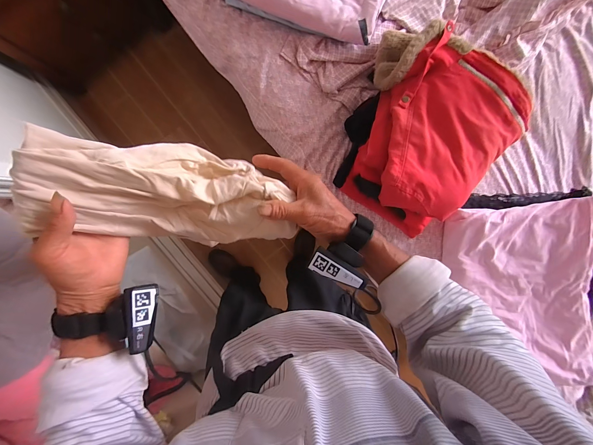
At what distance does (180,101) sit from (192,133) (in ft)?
0.46

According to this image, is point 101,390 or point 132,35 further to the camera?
point 132,35

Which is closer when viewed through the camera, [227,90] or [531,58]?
[531,58]

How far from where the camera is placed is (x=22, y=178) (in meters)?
0.24

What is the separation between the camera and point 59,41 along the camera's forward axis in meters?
0.92

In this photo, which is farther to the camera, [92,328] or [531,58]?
[531,58]

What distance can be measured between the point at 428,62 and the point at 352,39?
193 mm

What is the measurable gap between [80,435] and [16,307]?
444 mm

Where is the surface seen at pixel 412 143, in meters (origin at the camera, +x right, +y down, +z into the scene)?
(0.249, -0.170, 0.574)

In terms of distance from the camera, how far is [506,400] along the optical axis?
23.0 centimetres

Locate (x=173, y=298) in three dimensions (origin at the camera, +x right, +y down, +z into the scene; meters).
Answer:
(-0.537, 0.330, 1.167)

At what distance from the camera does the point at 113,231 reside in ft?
0.99

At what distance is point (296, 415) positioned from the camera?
245mm

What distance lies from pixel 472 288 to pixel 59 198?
863mm

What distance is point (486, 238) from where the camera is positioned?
67.6 centimetres

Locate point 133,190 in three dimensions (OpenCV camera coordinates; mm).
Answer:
(-171, -34, 280)

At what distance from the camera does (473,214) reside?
67.5 centimetres

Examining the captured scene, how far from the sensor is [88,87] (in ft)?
3.79

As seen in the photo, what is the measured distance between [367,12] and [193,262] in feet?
3.48

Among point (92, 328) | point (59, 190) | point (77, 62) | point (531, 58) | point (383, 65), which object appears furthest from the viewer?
point (77, 62)

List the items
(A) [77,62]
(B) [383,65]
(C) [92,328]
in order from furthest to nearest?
(A) [77,62], (B) [383,65], (C) [92,328]

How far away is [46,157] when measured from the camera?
24.2 cm

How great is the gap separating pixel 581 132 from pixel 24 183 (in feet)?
3.75
